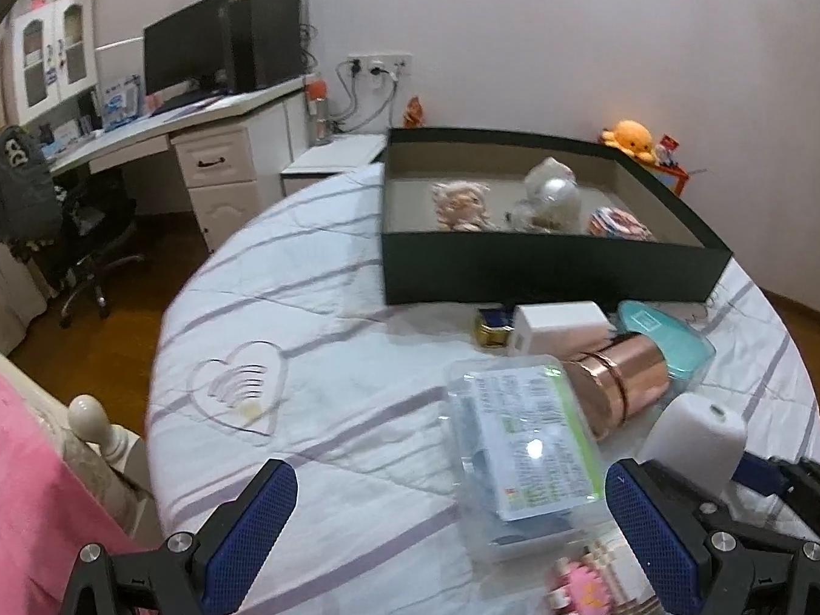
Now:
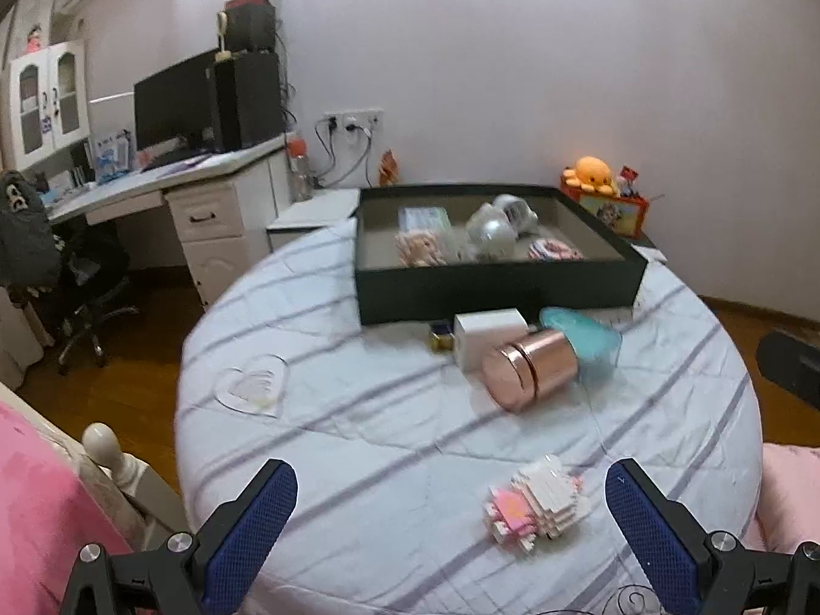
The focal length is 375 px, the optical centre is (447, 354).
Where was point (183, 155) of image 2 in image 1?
[194, 98]
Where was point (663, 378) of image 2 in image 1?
[744, 401]
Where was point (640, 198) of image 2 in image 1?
[679, 170]
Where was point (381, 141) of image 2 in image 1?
[407, 87]
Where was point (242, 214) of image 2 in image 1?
[253, 158]
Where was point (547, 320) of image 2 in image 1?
[629, 320]
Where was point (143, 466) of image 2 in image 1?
[133, 439]
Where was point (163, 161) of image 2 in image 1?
[172, 105]
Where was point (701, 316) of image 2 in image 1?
[771, 321]
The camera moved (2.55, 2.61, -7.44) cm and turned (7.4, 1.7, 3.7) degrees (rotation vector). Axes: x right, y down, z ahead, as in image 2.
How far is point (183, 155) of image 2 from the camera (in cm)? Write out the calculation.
In image 1: (194, 98)
Lens distortion: too large to triangulate
Depth ~ 109.3 cm
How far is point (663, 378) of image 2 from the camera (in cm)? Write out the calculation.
In image 1: (744, 401)
Lens distortion: too large to triangulate
Depth ~ 27.9 cm
